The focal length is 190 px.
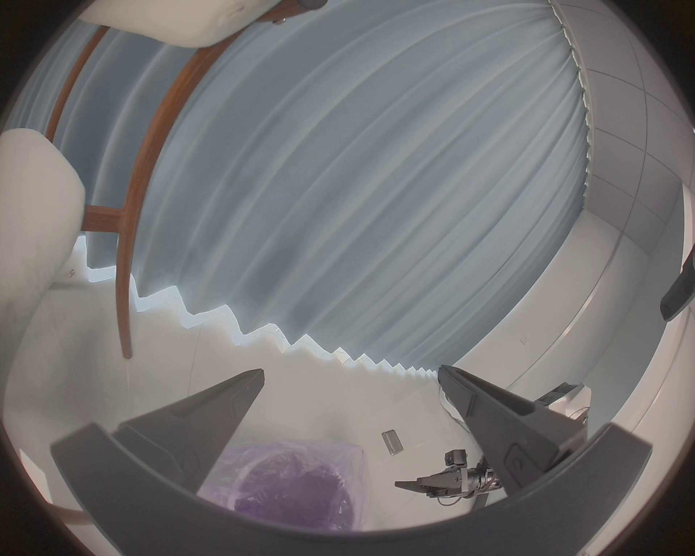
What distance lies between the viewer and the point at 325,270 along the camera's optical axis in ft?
2.15

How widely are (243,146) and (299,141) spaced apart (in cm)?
14.0

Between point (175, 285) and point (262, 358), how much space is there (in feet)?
1.31

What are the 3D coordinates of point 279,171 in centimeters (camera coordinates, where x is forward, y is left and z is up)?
(37.3, 15.0, 24.0)

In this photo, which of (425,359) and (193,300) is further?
(425,359)

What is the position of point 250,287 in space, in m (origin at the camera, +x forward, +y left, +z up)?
(0.580, 0.318, -0.030)

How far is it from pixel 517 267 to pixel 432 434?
4.201ft

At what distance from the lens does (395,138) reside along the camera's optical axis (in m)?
0.44

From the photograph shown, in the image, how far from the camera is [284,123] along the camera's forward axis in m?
0.33

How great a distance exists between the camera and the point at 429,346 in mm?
1229

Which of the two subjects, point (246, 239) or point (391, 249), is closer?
point (246, 239)

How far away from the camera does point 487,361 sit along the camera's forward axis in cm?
160.1

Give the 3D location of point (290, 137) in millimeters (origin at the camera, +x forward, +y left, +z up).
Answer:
(337, 122, 306)

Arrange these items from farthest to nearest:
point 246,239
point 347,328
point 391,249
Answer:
1. point 347,328
2. point 391,249
3. point 246,239

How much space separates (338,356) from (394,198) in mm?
810

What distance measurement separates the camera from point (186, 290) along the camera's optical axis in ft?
1.54

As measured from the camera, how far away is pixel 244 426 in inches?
15.62

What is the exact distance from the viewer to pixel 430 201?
0.56m

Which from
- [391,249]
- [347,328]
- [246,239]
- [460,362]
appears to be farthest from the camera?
[460,362]

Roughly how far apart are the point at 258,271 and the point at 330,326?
0.42 metres

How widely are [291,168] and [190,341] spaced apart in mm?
573

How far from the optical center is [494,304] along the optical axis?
1.29 m
